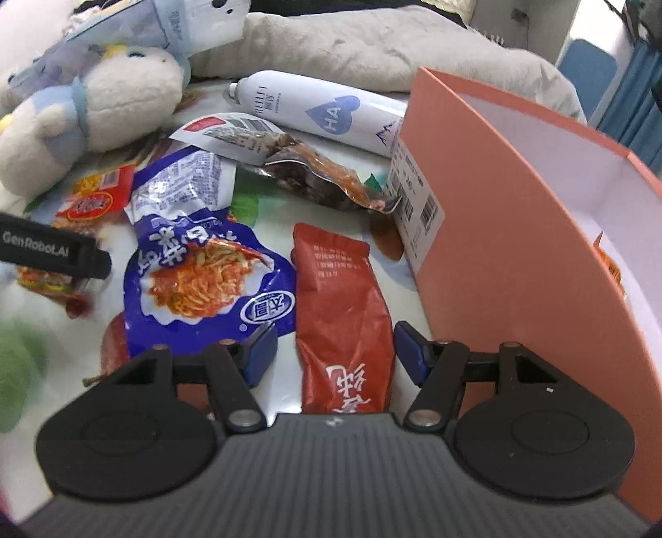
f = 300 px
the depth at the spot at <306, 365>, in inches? 6.1 in
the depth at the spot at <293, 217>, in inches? 8.9 in
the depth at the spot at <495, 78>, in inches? 16.2 in
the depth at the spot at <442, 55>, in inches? 15.5 in
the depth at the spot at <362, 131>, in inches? 10.7 in
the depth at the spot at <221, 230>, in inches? 7.5 in
